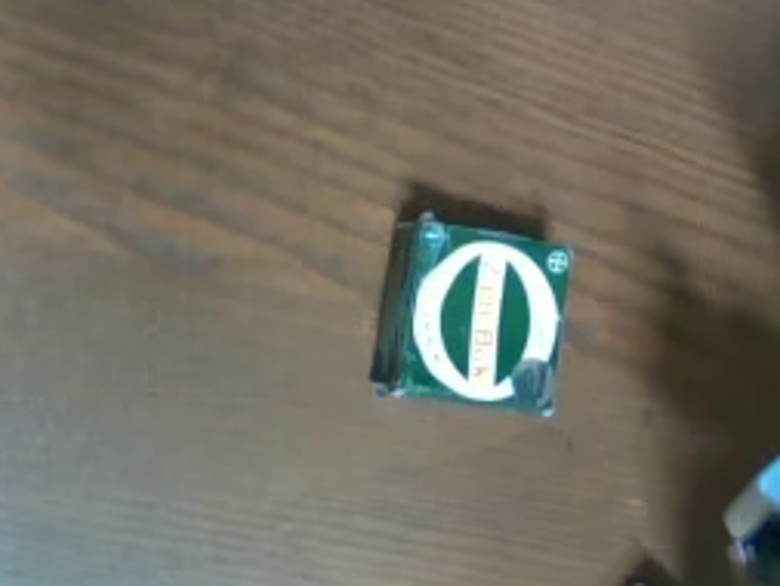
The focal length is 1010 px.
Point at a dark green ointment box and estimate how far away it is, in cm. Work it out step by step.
Pixel: (476, 282)
Edges: (383, 303), (561, 325)
Size in the image = sqrt((561 - 383)**2 + (325 - 303)**2) = 179 px
True size ~ 6.6 cm
Distance from the camera = focal length * true size / size in the image = 1010 * 6.6 / 179 = 37.2 cm
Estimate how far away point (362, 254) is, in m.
0.37
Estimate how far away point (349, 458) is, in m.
0.37
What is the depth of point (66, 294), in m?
0.34
